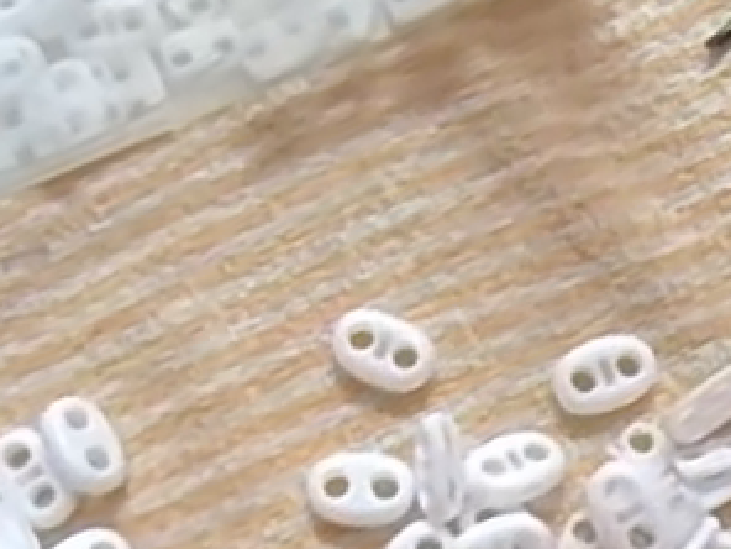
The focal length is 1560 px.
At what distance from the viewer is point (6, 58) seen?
357 mm

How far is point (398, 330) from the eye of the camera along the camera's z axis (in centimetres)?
33.6

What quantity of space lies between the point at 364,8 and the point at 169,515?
0.388 feet

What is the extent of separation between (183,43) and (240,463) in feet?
0.322

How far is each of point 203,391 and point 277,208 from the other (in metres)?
0.045

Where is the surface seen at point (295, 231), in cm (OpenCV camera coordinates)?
(-1.6, -1.0, 34.9)

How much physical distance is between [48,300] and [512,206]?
105mm

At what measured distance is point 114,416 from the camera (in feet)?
1.100

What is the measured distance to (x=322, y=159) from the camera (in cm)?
35.4

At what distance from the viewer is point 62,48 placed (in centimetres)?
35.9

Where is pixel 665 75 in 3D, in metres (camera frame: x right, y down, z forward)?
(0.068, -0.045, 0.357)

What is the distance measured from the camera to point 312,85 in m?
0.360

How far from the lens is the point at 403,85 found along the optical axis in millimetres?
357

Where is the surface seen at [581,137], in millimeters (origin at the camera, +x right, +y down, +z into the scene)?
(49, -31, 353)

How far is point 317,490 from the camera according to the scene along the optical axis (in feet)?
1.068

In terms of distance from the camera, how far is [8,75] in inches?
13.95
